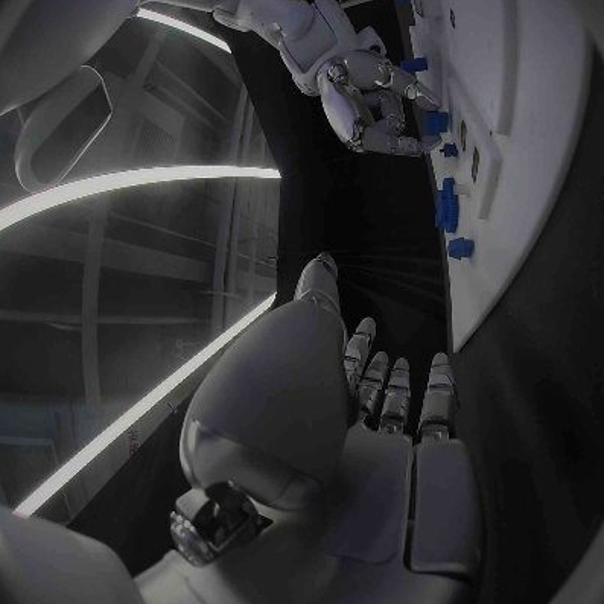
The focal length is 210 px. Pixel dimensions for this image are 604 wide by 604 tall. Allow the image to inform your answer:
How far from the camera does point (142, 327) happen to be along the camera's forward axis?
1782 mm

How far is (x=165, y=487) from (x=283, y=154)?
71.01 inches

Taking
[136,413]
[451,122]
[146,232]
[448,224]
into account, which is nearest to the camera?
[451,122]

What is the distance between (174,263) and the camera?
1957 millimetres

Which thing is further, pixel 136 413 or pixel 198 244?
pixel 198 244

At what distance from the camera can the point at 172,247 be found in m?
1.958

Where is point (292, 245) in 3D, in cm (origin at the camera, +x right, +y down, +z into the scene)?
(-6.7, -32.7, 148.7)

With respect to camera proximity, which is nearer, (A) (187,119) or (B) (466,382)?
(B) (466,382)

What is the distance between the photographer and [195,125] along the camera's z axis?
2.166 m

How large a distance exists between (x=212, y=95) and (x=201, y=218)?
5.283ft

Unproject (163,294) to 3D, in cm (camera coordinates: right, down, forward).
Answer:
(-147.3, -5.5, 193.0)

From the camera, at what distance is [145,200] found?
169.1cm

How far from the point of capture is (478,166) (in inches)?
4.06

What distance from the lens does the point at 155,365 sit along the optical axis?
6.257 ft

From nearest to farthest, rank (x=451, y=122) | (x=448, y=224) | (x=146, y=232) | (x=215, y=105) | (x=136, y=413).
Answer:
(x=451, y=122)
(x=448, y=224)
(x=136, y=413)
(x=146, y=232)
(x=215, y=105)

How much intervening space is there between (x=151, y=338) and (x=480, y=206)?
2487mm

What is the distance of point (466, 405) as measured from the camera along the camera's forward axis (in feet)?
0.554

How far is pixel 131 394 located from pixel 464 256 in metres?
2.625

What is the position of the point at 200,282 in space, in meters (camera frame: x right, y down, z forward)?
(-1.177, -0.177, 2.230)

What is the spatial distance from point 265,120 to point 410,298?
4.590ft

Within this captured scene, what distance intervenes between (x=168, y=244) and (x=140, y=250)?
312 millimetres

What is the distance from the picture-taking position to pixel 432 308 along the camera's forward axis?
80.1cm

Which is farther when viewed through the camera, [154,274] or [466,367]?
[154,274]
